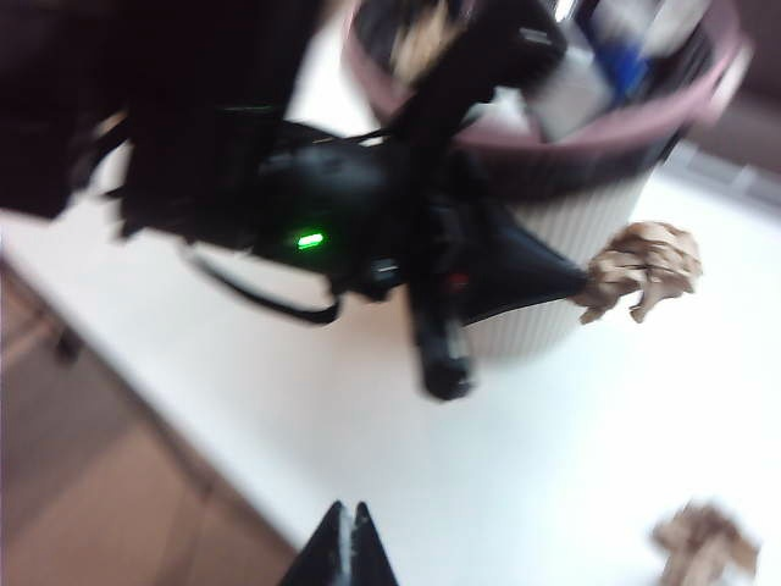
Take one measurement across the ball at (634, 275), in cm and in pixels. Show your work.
True span ≈ 4.0 cm
Endpoints: (613, 237), (653, 308)
Apparent span = √((653 − 613)² + (308 − 237)²) = 81 px
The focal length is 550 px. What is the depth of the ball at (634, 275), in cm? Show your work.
Distance = focal length × true span / apparent span = 550 × 4.0 / 81 = 27.2 cm
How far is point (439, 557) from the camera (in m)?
0.415
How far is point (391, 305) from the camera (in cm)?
56.8
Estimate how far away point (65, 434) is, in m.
1.339
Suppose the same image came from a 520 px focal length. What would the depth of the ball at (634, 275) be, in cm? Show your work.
Distance = focal length × true span / apparent span = 520 × 4.0 / 81 = 25.7 cm
